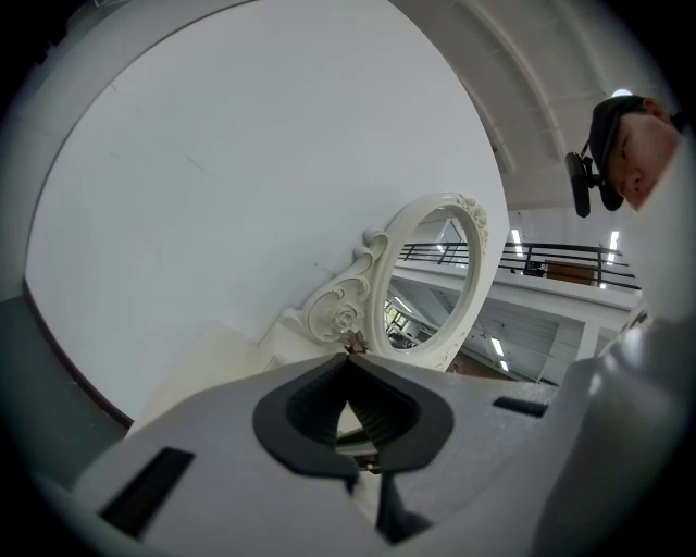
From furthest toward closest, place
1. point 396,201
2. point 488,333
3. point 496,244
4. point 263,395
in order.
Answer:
1. point 488,333
2. point 496,244
3. point 396,201
4. point 263,395

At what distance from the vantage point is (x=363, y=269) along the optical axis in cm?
40.2

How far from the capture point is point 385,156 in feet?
1.355

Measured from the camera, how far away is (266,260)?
348 millimetres

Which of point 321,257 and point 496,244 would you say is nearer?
point 321,257

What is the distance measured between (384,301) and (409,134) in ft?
1.829

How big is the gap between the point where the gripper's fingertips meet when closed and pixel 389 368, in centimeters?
2.9

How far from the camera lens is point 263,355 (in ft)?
0.927

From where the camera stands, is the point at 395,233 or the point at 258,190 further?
the point at 395,233

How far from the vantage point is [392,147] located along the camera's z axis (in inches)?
16.39

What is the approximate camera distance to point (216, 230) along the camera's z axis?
295 mm

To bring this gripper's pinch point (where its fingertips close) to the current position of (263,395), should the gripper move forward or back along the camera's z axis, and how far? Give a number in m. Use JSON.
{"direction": "back", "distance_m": 0.052}

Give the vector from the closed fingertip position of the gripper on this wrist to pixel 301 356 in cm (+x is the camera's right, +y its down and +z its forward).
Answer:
(-9.6, 9.8, 17.7)

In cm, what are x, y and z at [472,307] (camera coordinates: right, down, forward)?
(56.4, 14.1, 63.7)

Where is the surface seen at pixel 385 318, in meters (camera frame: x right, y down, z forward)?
(0.103, 0.116, 0.443)

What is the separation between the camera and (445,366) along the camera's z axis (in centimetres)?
62.9

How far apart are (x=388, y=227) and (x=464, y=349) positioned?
744.7cm

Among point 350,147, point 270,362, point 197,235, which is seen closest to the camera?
point 270,362

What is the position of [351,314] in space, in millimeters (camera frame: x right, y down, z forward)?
(8, 93, 391)

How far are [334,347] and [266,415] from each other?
1.163ft

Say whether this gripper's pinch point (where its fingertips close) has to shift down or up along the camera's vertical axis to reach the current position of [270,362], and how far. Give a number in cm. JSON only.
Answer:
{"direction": "down", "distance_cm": 9.0}

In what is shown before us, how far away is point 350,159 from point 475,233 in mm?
582

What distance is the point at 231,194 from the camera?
0.294 metres

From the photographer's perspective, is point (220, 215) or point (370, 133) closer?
point (220, 215)

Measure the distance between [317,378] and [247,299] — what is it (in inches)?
13.46

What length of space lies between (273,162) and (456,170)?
0.682 m

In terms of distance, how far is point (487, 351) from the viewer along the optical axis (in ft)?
14.743
